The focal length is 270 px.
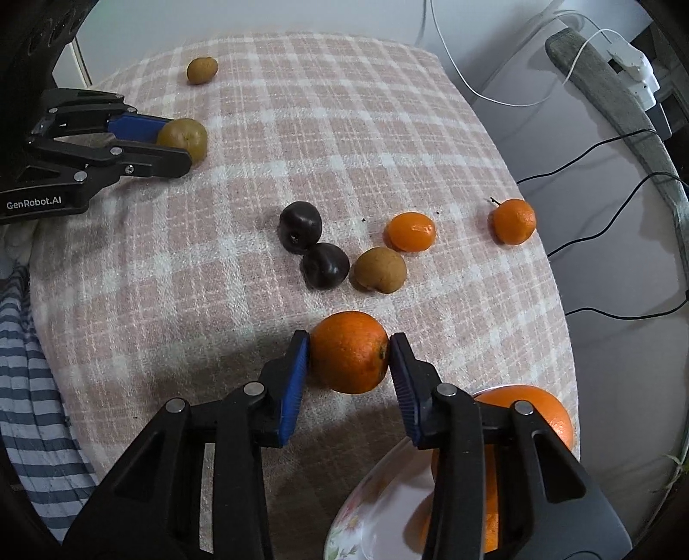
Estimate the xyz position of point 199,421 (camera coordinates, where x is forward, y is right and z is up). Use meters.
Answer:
(0.063, -0.046, -0.046)

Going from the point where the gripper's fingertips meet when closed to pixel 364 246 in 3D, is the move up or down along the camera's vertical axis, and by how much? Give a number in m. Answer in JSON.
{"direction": "up", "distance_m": 0.051}

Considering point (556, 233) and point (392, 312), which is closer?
point (392, 312)

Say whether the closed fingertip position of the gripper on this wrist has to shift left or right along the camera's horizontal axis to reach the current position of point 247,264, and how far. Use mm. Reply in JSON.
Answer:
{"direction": "left", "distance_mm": 54}

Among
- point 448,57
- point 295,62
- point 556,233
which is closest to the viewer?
point 295,62

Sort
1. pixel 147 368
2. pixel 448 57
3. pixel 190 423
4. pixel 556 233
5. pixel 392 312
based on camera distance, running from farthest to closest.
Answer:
1. pixel 556 233
2. pixel 448 57
3. pixel 392 312
4. pixel 147 368
5. pixel 190 423

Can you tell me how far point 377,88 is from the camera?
205mm

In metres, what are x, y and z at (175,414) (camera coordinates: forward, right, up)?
(0.058, -0.051, -0.043)

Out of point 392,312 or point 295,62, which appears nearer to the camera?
point 392,312

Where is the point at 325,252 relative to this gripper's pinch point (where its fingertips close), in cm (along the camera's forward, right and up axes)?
(0.1, -1.2, 4.6)

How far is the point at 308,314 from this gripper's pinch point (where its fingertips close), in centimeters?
2.6

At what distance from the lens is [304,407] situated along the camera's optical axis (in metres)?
0.12

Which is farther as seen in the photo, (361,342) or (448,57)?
(448,57)

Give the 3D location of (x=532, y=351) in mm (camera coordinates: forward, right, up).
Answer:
(175, 155, -67)

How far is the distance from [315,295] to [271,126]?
4.79 inches

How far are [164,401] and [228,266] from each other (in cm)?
8.2

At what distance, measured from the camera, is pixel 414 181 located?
182 millimetres

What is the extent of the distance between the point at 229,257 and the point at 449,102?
0.888ft

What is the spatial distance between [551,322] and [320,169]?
0.24 metres

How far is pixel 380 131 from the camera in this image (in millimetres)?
187

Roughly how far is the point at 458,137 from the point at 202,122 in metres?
0.22

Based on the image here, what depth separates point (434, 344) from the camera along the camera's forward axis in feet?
0.50

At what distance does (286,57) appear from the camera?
18.9cm

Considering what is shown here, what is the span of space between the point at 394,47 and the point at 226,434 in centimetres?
38.9

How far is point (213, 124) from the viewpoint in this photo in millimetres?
148

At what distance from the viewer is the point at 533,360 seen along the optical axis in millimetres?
173

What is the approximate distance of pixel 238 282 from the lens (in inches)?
5.08
